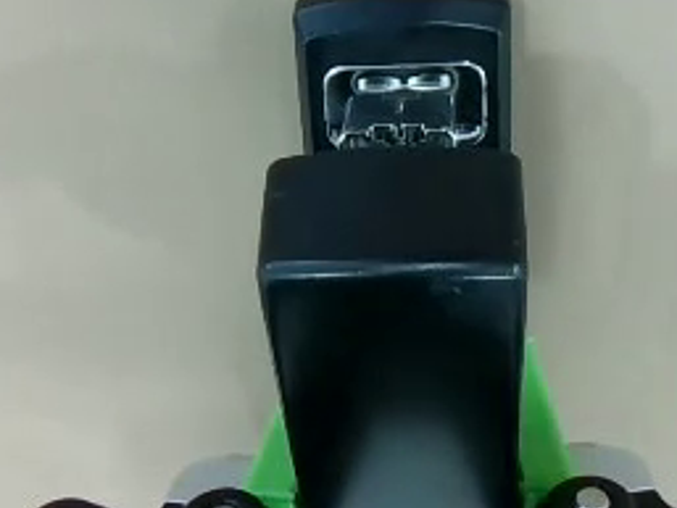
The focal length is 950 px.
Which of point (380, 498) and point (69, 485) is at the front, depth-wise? Closer: point (380, 498)
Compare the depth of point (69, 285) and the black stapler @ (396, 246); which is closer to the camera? It's the black stapler @ (396, 246).
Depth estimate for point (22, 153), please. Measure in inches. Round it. About 7 inches.
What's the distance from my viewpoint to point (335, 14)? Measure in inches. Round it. Roughly 5 inches from the viewpoint.
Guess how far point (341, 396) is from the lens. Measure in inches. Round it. Roughly 4 inches.
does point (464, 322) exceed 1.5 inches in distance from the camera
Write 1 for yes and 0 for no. 1
